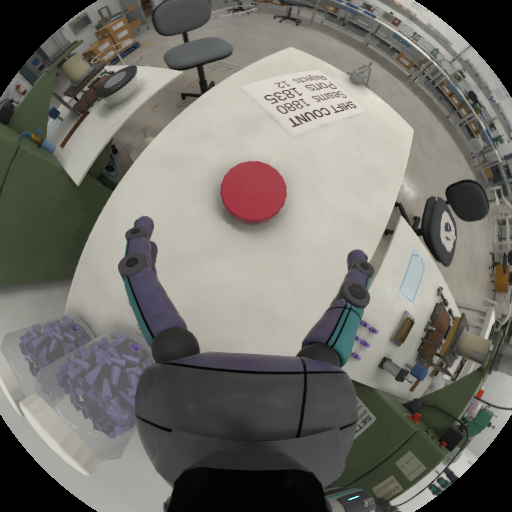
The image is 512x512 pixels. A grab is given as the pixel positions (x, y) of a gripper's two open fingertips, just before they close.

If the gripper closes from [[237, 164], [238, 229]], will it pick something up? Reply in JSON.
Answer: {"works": true}

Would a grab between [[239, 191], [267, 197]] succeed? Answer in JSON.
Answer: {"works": false, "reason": "too_narrow"}

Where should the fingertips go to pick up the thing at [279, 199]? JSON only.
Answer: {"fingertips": [[218, 189], [288, 201]]}

